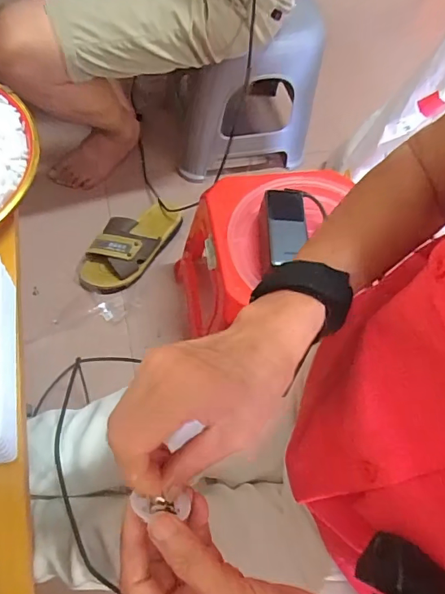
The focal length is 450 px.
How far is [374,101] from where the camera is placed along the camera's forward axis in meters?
1.686

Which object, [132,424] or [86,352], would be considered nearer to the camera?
[132,424]

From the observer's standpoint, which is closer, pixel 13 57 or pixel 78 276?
pixel 13 57

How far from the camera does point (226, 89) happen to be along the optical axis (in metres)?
0.912

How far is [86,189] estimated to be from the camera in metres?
1.017

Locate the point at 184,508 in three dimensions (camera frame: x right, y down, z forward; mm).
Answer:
(-22, 119, 240)

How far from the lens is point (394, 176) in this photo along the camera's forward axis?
13.74 inches

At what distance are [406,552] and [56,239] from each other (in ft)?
2.818

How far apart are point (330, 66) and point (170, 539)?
5.475 feet

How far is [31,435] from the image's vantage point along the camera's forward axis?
1.541 feet

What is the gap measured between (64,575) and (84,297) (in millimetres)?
525

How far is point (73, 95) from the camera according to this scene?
72.8 cm

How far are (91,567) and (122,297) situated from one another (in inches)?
20.91

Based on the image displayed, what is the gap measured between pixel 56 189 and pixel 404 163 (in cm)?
84.8

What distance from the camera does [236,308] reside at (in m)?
0.634

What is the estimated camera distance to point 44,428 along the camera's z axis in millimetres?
486

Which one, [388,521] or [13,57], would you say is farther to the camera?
[13,57]

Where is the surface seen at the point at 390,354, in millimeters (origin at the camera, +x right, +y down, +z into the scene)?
(103, 38, 298)

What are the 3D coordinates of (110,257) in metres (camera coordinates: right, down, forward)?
(-0.232, -0.077, 0.887)

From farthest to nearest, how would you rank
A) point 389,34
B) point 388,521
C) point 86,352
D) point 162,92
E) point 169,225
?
point 389,34, point 162,92, point 169,225, point 86,352, point 388,521

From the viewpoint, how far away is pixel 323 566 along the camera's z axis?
35.1cm

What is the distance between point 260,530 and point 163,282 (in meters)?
0.617

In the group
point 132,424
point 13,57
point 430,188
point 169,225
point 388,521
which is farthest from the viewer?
point 169,225
